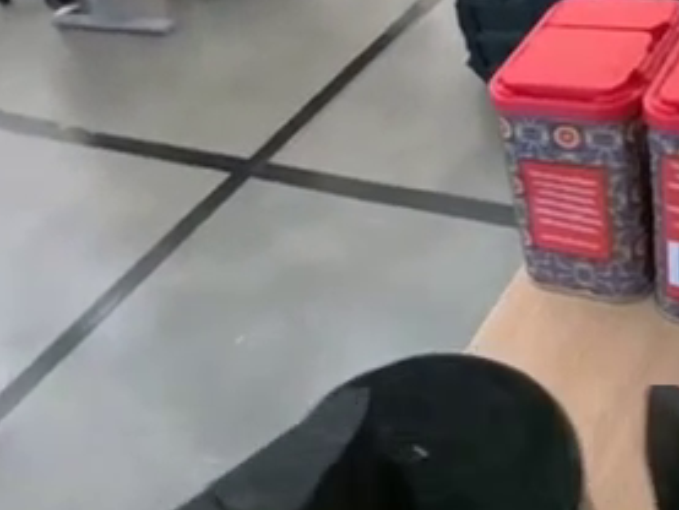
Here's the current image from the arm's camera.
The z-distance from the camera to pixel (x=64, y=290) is 2.1m.
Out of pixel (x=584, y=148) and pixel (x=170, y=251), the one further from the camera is pixel (x=170, y=251).
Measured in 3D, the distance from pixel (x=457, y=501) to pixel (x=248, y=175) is 2.2m.
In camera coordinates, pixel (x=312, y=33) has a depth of 2.9m.
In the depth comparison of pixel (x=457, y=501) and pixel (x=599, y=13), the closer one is pixel (x=457, y=501).
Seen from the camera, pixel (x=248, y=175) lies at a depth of 2.3m.
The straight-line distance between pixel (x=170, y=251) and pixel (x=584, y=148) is 1.9m.
